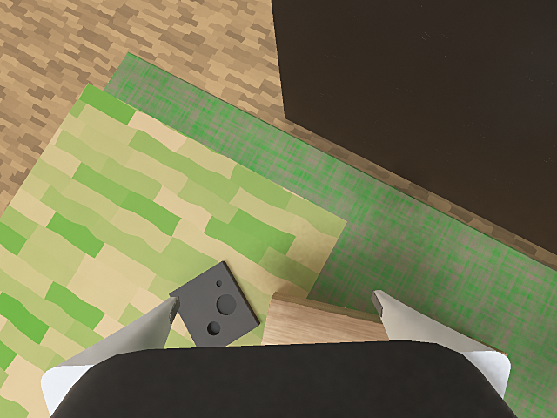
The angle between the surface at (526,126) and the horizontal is 90 deg.
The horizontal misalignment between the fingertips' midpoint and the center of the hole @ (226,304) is 6.7 centimetres.
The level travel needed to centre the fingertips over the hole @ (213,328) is 8.8 centimetres.
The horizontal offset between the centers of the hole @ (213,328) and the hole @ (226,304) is 2.5 centimetres.
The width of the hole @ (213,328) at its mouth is 1.3 centimetres.
